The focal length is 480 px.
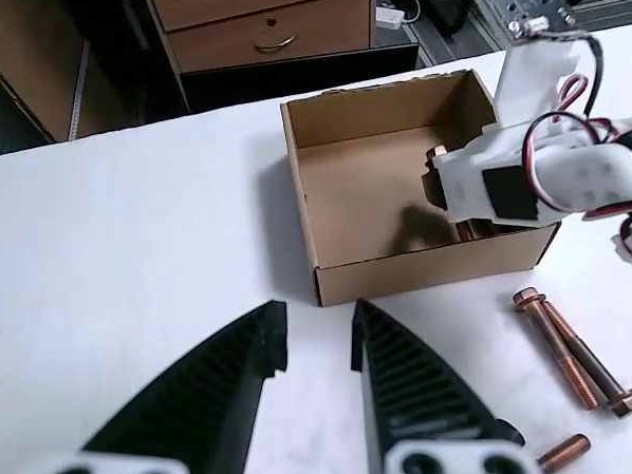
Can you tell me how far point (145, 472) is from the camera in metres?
0.072

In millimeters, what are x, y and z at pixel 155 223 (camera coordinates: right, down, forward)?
(-128, -11, 378)

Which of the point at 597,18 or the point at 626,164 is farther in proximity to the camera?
the point at 597,18

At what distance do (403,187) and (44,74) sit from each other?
1.041 m

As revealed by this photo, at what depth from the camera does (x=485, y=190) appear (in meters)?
0.234

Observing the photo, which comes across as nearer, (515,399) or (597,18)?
(515,399)

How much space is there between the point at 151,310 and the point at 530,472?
299 mm

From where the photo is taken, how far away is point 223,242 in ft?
1.188

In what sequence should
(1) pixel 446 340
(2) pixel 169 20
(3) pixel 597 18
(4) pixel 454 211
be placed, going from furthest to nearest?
(3) pixel 597 18
(2) pixel 169 20
(1) pixel 446 340
(4) pixel 454 211

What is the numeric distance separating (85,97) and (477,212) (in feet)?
4.135

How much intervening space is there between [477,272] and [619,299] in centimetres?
9.0

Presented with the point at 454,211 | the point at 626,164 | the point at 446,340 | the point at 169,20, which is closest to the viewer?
the point at 626,164

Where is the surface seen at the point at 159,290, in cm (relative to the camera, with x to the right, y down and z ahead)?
(-11.3, 3.9, 34.2)

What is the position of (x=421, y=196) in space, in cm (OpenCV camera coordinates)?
(8.1, -3.1, 36.9)

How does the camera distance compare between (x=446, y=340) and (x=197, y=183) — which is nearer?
(x=446, y=340)

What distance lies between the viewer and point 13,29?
1002mm

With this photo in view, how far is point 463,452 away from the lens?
0.077 m

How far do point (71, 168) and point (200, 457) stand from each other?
1.332ft

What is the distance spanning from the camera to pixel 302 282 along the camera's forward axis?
0.337m

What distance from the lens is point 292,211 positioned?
1.228 ft

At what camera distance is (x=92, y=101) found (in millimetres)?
1282

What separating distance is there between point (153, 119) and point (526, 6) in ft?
4.964

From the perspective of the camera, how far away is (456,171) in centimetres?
24.8
